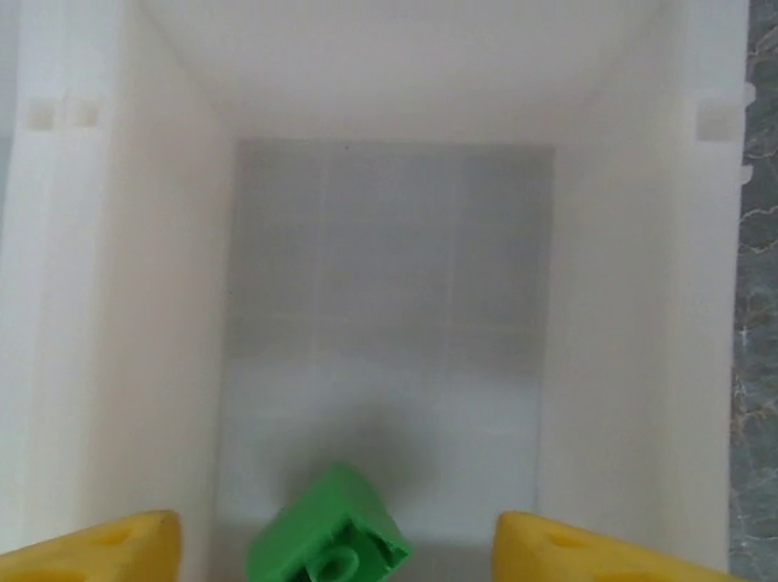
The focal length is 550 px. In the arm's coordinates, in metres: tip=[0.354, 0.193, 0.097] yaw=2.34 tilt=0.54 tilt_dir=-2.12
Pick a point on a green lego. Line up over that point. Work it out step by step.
Green lego: pixel (333, 546)
Going straight down, the gripper lands at: (376, 460)
Offset right in the image ≈ -0.005 m
Offset up in the image ≈ -0.011 m
Image right, in the arm's axes = (cos(yaw), sin(yaw)) = (cos(2.34), sin(2.34)) = (-0.696, 0.718)
Image up, in the arm's axes = (-sin(yaw), cos(yaw)) = (-0.718, -0.696)
Move = offset right × image right + offset up × image up = -0.005 × (-0.696, 0.718) + (-0.011) × (-0.718, -0.696) = (0.011, 0.004) m
Goal = tip + move = (0.354, 0.193) + (0.011, 0.004) = (0.365, 0.197) m
Length of the move = √(0.011² + 0.004²) = 0.012 m
Lined up before moving (within 0.02 m)? 0.012 < 0.02, so yes
